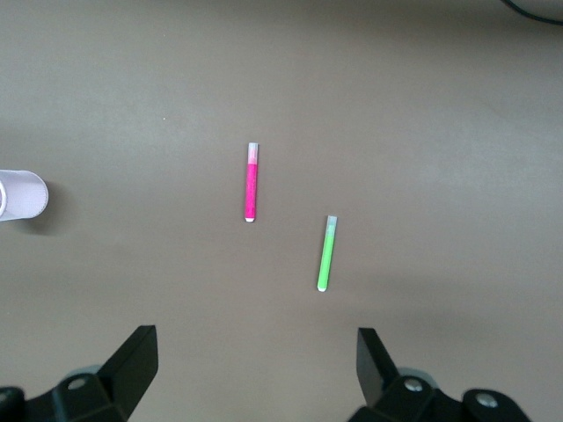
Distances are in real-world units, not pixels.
Operator: The spot at pixel (170, 271) to the spot at pixel (546, 39), how far?
Robot: Around 75 cm.
Operator: Looking at this photo, what's the depth of the spot at pixel (546, 39)?
Robot: Around 57 cm.
Operator: What's the range from the camera to the spot at pixel (462, 110)?
Robot: Around 58 cm.
Operator: Say the depth of the spot at pixel (316, 154).
Robot: Around 58 cm.
Operator: Depth of the spot at pixel (283, 106) from the viewer?
Robot: Around 57 cm.
Operator: So how far away from us is the spot at pixel (440, 43) in this picture?
Robot: Around 57 cm.
